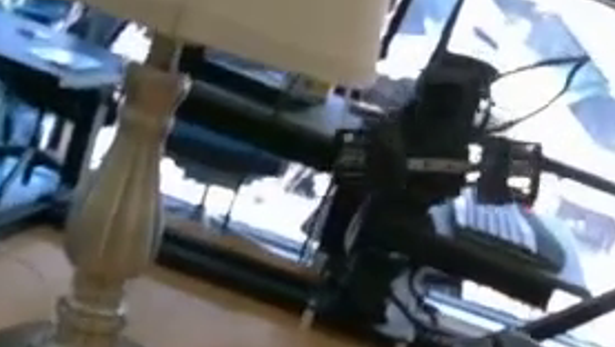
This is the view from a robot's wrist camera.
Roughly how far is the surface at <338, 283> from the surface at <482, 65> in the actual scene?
Around 303 millimeters.
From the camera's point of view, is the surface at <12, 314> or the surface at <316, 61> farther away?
The surface at <12, 314>.
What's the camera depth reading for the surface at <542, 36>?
Around 3517 millimeters.
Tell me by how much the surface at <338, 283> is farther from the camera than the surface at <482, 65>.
Around 159 millimeters.
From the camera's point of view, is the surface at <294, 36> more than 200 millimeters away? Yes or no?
Yes.
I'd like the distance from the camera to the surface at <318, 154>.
Around 1177 millimeters.
